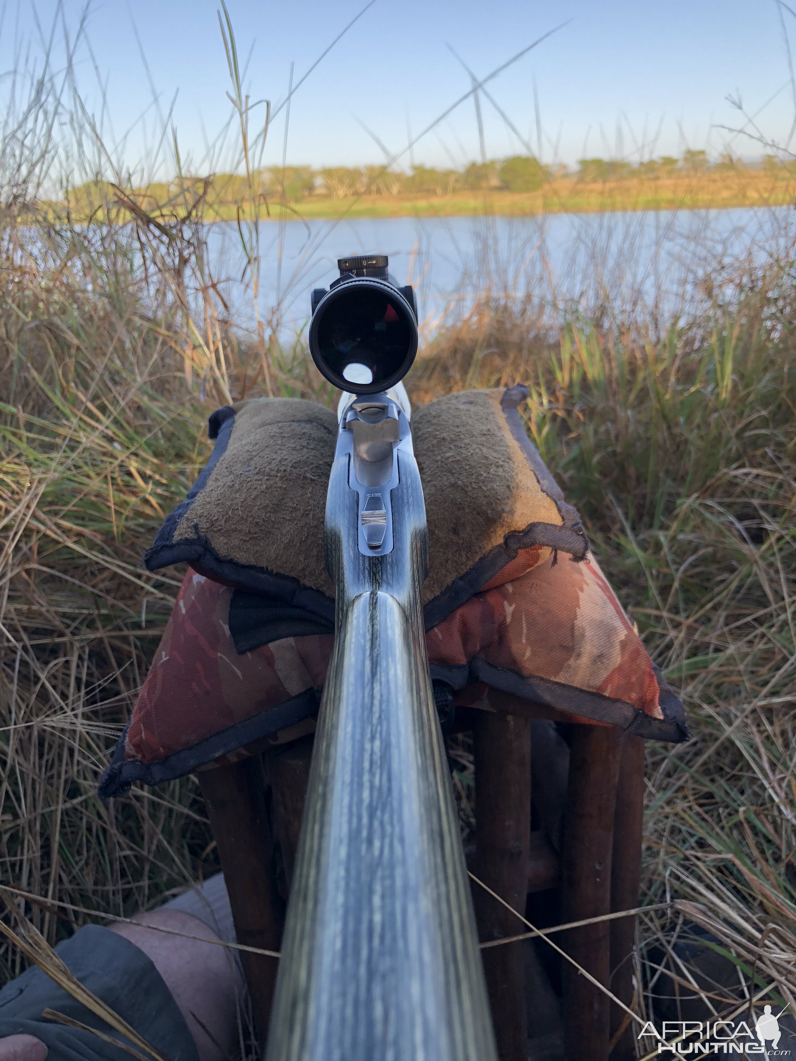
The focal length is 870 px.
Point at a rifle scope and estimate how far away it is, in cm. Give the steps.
Location: (363, 327)
Edge pixels: (363, 394), (364, 256)
Size in pixels = √((364 − 363)² + (394 − 256)²) = 138 px
Real size ≈ 6.4 cm
Distance = focal length × real size ÷ size in pixels = 870 × 6.4 ÷ 138 = 40.3 cm
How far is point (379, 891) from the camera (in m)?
0.199
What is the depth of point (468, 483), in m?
0.432
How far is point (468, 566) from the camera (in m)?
0.419
